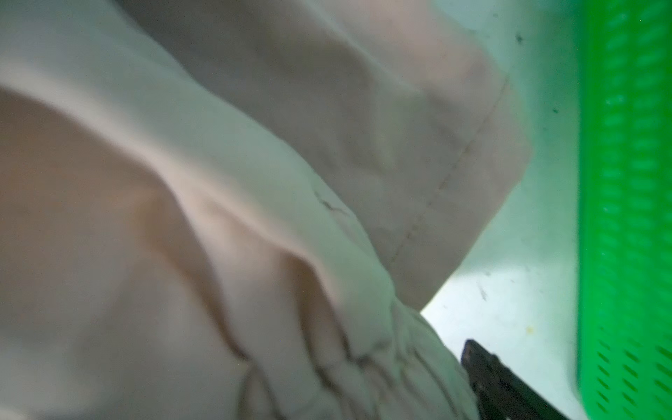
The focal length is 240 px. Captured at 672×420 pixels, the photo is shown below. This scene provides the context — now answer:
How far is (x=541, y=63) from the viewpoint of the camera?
0.396 ft

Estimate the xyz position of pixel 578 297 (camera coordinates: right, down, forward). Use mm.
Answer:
(146, 46, 144)

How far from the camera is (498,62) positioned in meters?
0.12

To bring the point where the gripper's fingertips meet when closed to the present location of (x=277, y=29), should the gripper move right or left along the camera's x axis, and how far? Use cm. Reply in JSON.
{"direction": "left", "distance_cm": 2.5}

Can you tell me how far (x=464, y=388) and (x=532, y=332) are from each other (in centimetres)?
10.4

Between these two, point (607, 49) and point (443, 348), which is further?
point (607, 49)

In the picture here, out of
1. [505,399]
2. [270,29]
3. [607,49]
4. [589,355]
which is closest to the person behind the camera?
[505,399]

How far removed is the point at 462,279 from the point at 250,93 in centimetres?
13.5

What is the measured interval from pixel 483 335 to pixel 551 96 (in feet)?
0.42

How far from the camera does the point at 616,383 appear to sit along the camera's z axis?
5.28 inches

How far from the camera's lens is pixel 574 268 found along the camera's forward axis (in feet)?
0.46

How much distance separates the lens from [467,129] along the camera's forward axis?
118 mm

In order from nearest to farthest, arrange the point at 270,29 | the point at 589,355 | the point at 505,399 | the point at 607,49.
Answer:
the point at 505,399, the point at 270,29, the point at 607,49, the point at 589,355

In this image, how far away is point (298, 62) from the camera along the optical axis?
10.0 centimetres

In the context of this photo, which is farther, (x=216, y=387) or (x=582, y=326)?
(x=582, y=326)

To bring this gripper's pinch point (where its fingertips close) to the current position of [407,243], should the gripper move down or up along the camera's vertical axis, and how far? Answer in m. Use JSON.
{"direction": "up", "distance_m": 0.038}

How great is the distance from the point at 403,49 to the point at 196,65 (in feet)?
0.29

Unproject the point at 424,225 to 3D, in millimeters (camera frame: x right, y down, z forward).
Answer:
(43, 4, 119)

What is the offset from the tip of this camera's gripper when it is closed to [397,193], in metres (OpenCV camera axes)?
(0.029, -0.061, 0.019)

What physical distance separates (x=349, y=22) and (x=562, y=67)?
0.11m

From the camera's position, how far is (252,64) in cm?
9.8

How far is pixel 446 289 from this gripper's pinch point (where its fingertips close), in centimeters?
6.9

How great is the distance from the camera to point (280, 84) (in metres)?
0.10

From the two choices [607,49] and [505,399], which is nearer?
[505,399]

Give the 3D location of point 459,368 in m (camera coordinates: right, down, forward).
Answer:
(0.040, 0.047, 0.079)

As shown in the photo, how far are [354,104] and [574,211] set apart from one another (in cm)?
13.9

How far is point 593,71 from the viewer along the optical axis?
4.83 inches
